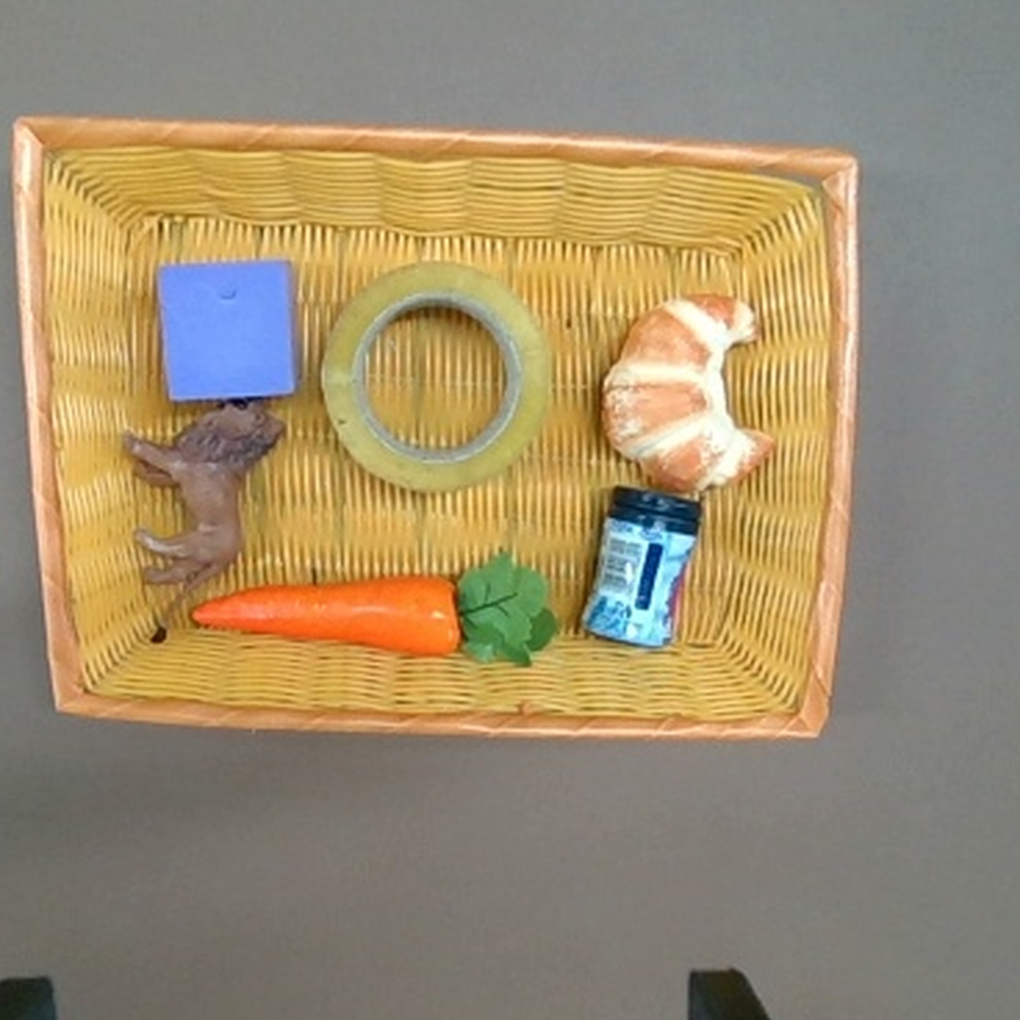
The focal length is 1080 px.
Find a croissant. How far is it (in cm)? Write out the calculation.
Pixel: (686, 394)
Endpoints: (670, 300), (694, 495)
Span in the image = √((694 - 670)² + (495 - 300)²) = 196 px
Actual span ≈ 9.7 cm
Distance from the camera = focal length · actual span / span in the image = 1080 · 9.7 / 196 = 53.4 cm
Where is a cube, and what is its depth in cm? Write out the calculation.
Pixel: (231, 331)
Endpoints: (224, 263), (230, 401)
Span in the image = √((230 - 224)² + (401 - 263)²) = 138 px
Actual span ≈ 6.3 cm
Distance from the camera = focal length · actual span / span in the image = 1080 · 6.3 / 138 = 49.3 cm
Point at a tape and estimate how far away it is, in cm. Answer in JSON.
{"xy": [436, 378], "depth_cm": 56.6}
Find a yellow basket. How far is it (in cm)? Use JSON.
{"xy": [813, 433], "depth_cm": 52.5}
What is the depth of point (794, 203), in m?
0.51
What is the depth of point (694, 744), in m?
0.61
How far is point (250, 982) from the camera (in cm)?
62.4
